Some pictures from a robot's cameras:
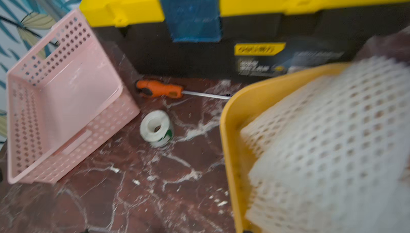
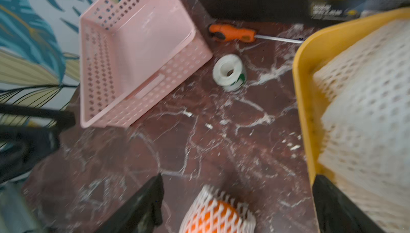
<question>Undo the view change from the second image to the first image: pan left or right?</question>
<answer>left</answer>
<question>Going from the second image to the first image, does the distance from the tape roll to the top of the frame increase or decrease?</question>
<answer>increase</answer>
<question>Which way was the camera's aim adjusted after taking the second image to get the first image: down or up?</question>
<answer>up</answer>
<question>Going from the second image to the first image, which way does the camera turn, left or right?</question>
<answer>right</answer>
